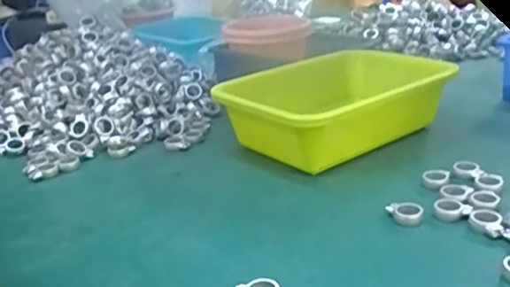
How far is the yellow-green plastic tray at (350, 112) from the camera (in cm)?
68.1
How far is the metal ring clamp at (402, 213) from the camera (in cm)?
48.7
